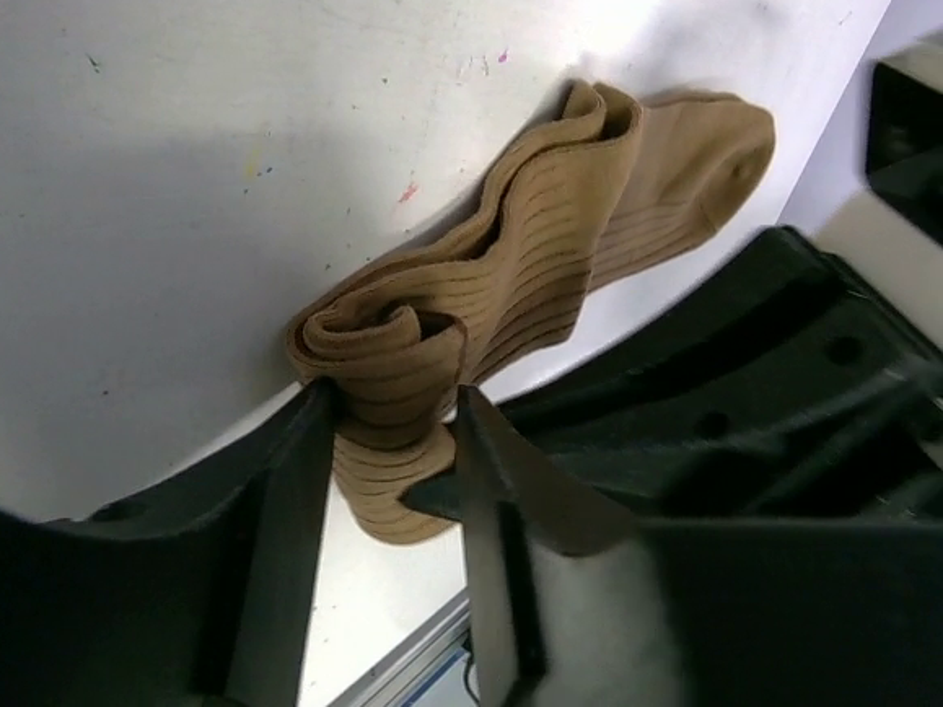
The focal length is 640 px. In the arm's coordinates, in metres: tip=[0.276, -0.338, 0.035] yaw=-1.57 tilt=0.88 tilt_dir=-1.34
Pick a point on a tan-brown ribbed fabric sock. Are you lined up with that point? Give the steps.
Tan-brown ribbed fabric sock: at (564, 197)
Where the gripper would land if lowered straight down: (392, 394)
Error right in the picture ≈ 0.084 m
Error up in the picture ≈ 0.014 m
Picture right, in the arm's axes = (cos(yaw), sin(yaw)) = (cos(-1.57), sin(-1.57)) = (0.001, -1.000)
Picture up, in the arm's axes = (-sin(yaw), cos(yaw)) = (1.000, 0.001)
Move = error right * picture right + error up * picture up = 0.084 * (0.001, -1.000) + 0.014 * (1.000, 0.001) = (0.014, -0.084) m
Target = tip + move = (0.276, -0.338) + (0.014, -0.084) = (0.290, -0.422) m
Length of the move = sqrt(0.014^2 + (-0.084)^2) = 0.085 m
Lined up (within 0.02 m)? 0.085 >= 0.02, so no
